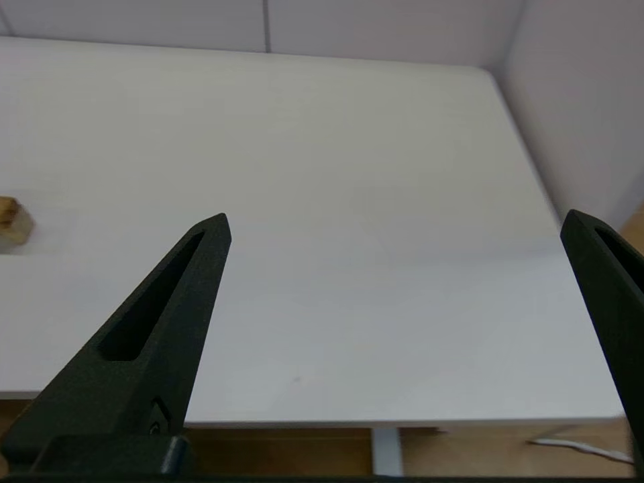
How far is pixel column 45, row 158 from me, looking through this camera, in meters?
approx. 0.530 m
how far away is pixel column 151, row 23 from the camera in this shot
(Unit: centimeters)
approx. 67.6 cm
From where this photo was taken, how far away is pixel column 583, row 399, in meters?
approx. 0.364 m
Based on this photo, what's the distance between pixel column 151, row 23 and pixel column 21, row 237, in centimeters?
approx. 40.2 cm
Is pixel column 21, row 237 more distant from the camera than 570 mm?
no
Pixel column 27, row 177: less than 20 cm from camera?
no
